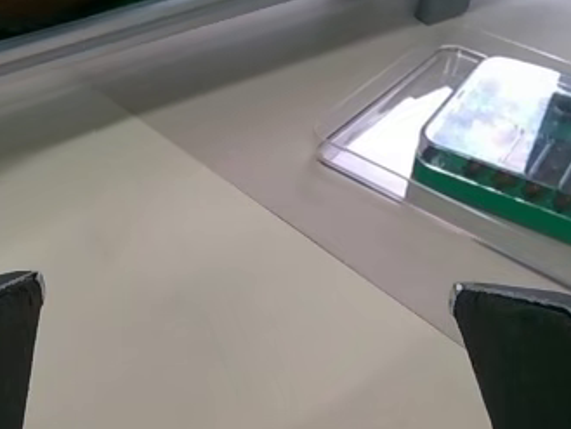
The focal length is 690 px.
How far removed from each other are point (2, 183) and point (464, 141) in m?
0.252

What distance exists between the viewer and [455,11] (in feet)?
1.743

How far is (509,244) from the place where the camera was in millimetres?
349

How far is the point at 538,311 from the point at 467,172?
0.291 meters

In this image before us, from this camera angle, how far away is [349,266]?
0.338 m

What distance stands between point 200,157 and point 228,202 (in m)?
0.044

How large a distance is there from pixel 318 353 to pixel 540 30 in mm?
330

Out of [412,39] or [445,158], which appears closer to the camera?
[445,158]

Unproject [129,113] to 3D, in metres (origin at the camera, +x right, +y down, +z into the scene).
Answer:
(-0.099, -0.064, 0.434)

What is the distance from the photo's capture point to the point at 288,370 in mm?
289

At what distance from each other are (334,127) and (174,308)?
6.49 inches

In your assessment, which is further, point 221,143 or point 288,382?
point 221,143

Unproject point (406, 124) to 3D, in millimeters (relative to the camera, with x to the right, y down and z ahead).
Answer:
(71, -53, 425)

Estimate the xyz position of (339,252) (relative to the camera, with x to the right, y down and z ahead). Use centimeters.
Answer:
(2.6, 1.9, 34.5)

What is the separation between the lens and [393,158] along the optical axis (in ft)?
1.310

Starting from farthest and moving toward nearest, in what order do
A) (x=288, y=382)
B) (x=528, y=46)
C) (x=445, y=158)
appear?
(x=528, y=46) > (x=445, y=158) > (x=288, y=382)

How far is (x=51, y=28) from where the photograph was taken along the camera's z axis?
0.375 meters

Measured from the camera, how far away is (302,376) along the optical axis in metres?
0.287

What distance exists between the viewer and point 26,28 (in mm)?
374

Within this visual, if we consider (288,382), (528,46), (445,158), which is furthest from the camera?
(528,46)

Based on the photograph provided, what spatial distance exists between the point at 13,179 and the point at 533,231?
279 millimetres

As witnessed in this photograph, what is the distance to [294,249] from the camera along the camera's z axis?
1.136ft

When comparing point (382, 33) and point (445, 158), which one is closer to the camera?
point (445, 158)
